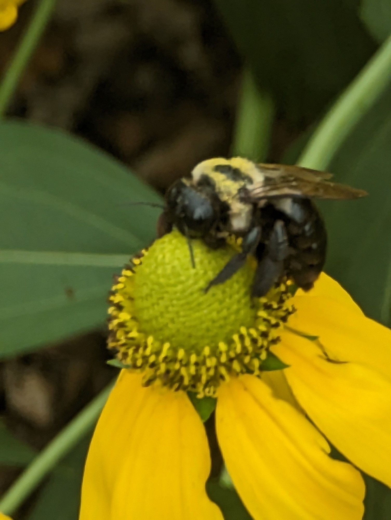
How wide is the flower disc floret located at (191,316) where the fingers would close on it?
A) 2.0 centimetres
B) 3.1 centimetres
A
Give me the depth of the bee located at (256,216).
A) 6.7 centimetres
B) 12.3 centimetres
B
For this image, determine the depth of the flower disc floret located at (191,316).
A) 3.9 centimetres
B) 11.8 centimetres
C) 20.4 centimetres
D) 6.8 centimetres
B
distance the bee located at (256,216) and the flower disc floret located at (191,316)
1.5 centimetres.
